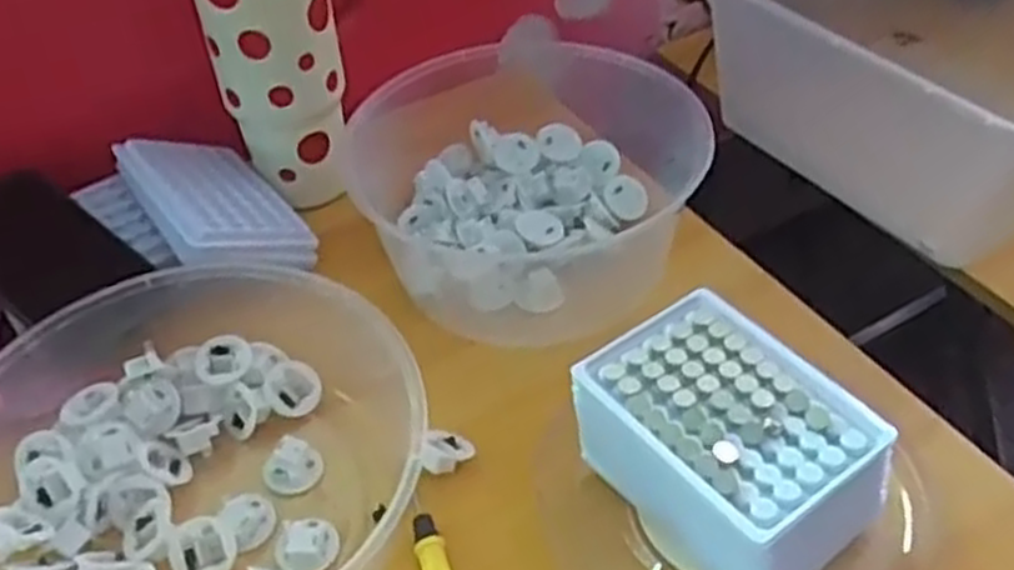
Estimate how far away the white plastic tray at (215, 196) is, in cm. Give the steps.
Endpoints: (112, 146), (313, 266)
Actual span ≈ 15.8 cm
Apparent span = √((313 − 112)² + (266 − 146)²) = 234 px
Focal length ≈ 970 px
Distance = focal length × actual span / apparent span = 970 × 15.8 / 234 = 65.5 cm
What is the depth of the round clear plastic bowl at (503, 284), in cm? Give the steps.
Endpoints: (339, 156), (714, 156)
Actual span ≈ 24.8 cm
Apparent span = 714 − 339 = 375 px
Distance = focal length × actual span / apparent span = 970 × 24.8 / 375 = 64.1 cm
